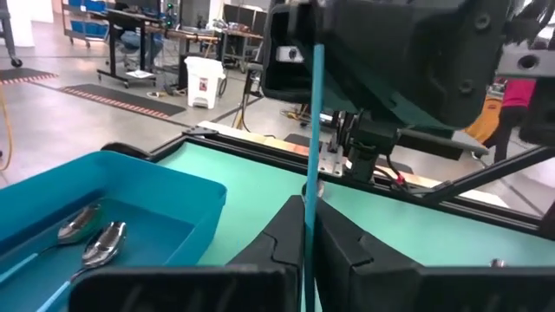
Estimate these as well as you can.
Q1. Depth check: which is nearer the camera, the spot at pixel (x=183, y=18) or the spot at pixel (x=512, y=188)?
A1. The spot at pixel (x=512, y=188)

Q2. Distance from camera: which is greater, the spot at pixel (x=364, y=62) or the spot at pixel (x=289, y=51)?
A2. The spot at pixel (x=289, y=51)

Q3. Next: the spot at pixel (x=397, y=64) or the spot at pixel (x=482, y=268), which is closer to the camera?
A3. The spot at pixel (x=482, y=268)

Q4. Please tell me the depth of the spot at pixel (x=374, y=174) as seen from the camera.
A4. ~58.8 cm

